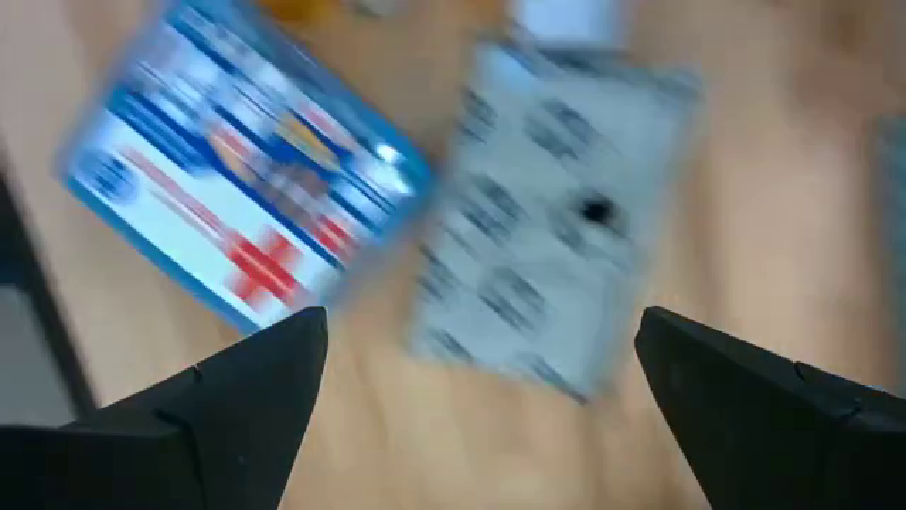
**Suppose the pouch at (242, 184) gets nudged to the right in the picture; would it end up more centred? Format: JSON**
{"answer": "yes"}

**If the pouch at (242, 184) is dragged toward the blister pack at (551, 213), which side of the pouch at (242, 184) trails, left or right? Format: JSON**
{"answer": "left"}

